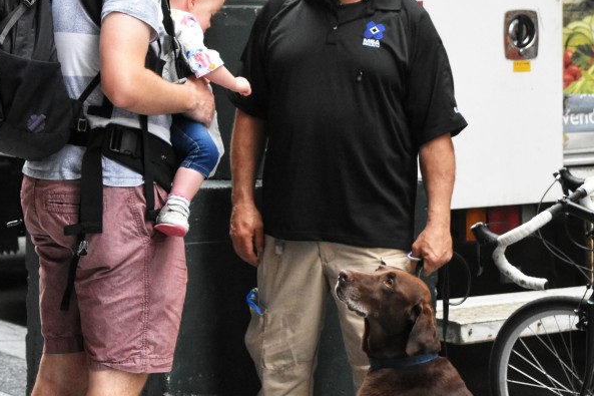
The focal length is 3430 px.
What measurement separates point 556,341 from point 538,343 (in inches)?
3.1

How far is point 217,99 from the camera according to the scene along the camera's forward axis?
1152cm

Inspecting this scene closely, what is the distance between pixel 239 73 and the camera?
11074mm

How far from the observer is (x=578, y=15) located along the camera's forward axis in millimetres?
14808

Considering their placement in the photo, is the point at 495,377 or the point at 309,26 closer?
the point at 309,26

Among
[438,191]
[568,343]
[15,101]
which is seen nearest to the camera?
[15,101]

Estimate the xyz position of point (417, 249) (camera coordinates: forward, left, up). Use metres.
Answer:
(10.46, -0.37, -0.16)

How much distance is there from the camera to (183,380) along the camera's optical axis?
11020 millimetres

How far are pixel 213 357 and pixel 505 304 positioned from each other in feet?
10.2

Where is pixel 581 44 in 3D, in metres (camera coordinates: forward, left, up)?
(14.84, -1.23, 0.66)

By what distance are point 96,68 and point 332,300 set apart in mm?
2297

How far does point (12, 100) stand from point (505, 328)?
4299mm

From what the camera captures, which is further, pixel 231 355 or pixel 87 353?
pixel 231 355

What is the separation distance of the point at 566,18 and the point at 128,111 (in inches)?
241

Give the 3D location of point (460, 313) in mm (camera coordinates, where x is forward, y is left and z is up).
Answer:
(13664, -650, -459)

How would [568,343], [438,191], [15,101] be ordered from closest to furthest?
1. [15,101]
2. [438,191]
3. [568,343]

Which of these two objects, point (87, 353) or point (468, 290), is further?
point (468, 290)

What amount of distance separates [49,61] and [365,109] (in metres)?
1.99

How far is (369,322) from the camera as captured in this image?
9.76 metres

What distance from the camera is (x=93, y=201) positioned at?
8.77 m

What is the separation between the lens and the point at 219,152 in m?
9.39

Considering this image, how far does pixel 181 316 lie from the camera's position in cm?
1046

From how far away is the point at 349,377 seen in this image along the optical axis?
37.8 ft
